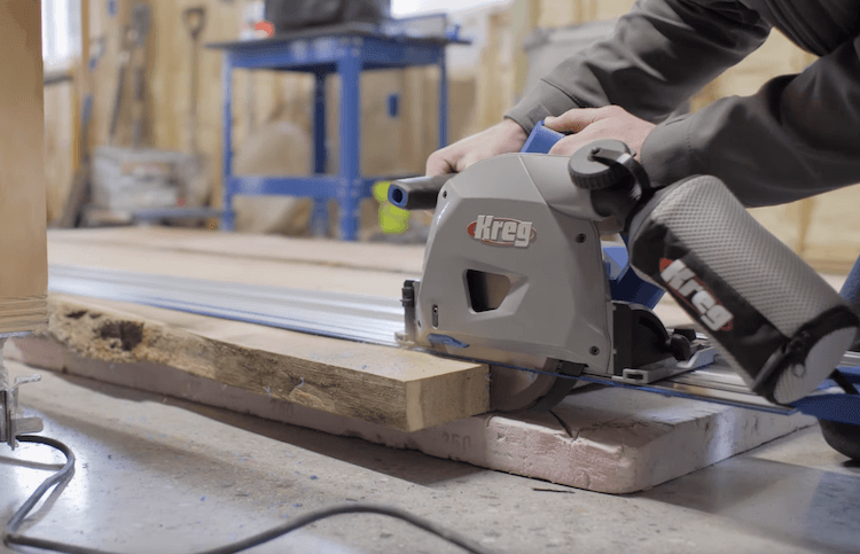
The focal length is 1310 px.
Quick one: depth of the saw body @ (532, 287)? In feet, please. Tell me briefly. 4.1 ft, roughly.
How far apart are the spot at pixel (849, 22) and the aluminum guide rail @ (241, 303) in real space, point to point? In feet, please. Tell me briefly. My estimate is 2.7 ft.
I'd like to know the distance between the saw body @ (532, 287) and the spot at pixel (25, 29). In feet, please. Tell me briefly. Somewhere around 1.7 ft.
Would you say the aluminum guide rail @ (241, 303) lies more than 3.1 ft from where the camera is? Write 1 for yes and 0 for no. 1
What is the distance between the spot at pixel (603, 178) and the spot at pixel (223, 407), measured point to point? In feet, please. Tell me briefly. roughly 2.0 ft
